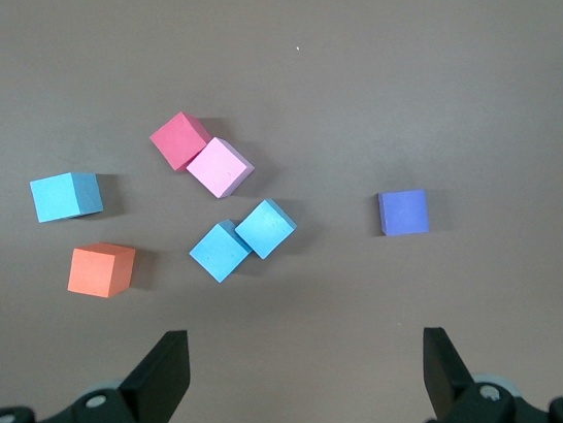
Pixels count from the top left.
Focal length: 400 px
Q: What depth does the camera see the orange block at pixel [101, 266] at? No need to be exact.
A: 0.56 meters
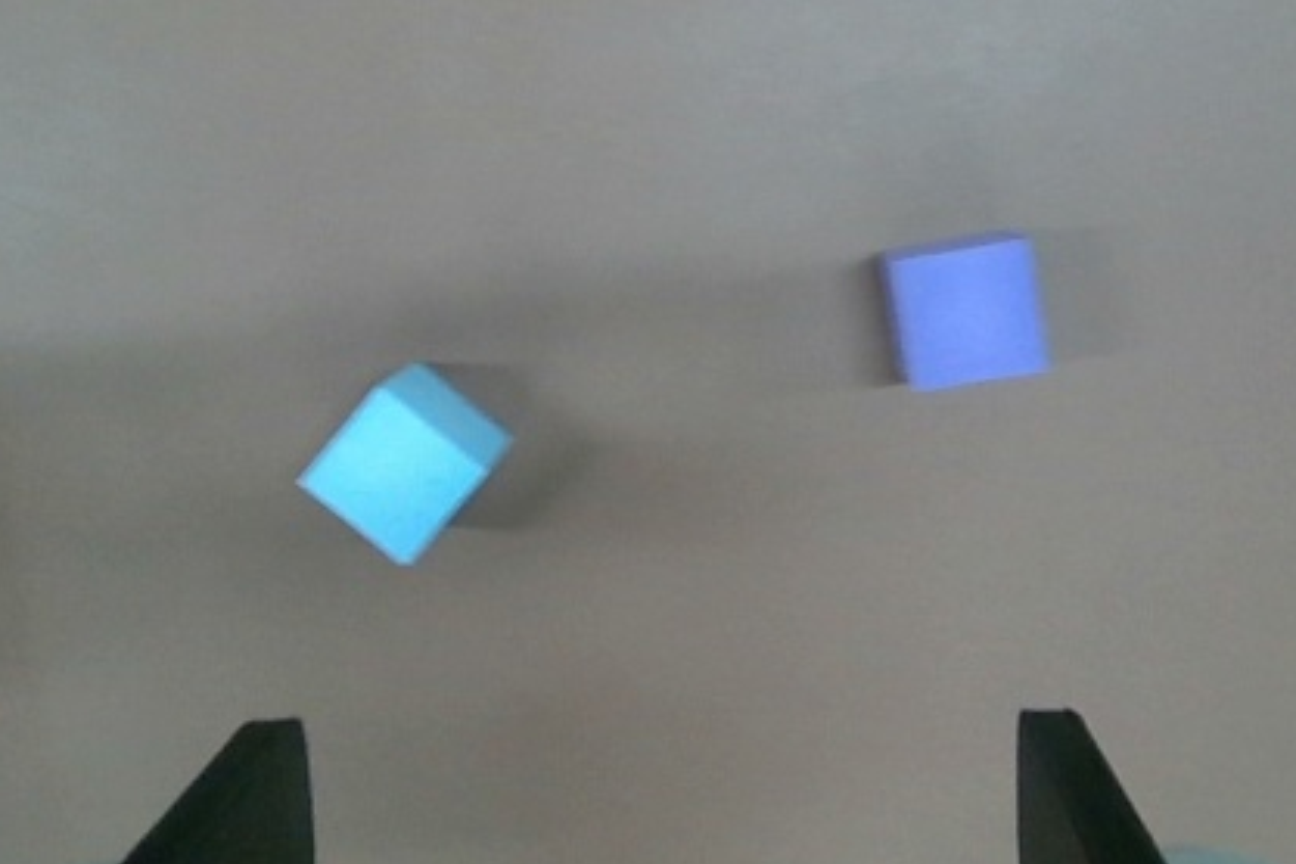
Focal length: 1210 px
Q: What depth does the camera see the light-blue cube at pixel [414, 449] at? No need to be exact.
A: 0.54 meters
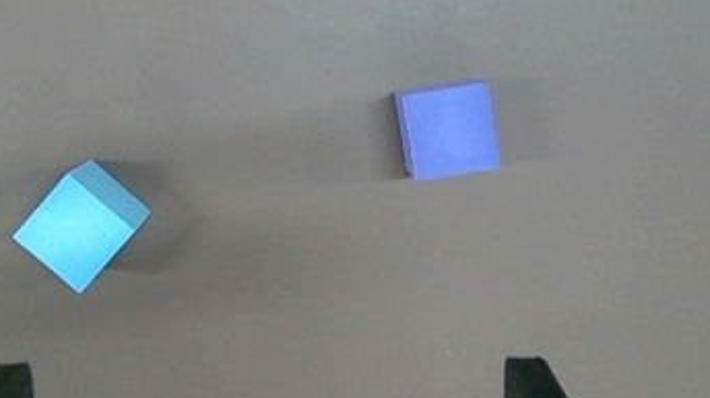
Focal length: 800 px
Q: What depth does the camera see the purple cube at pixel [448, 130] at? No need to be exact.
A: 0.54 meters
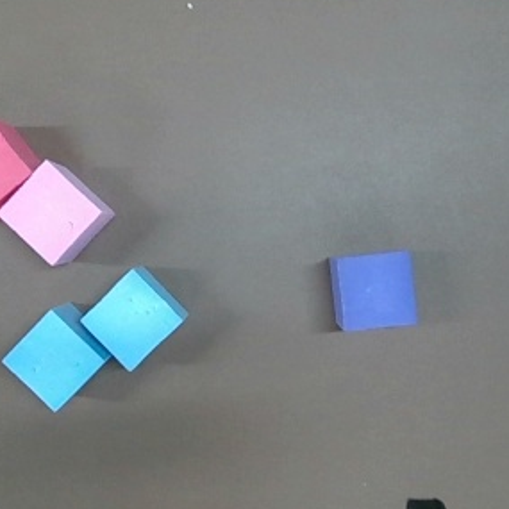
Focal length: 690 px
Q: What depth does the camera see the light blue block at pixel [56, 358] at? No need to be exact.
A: 0.56 meters
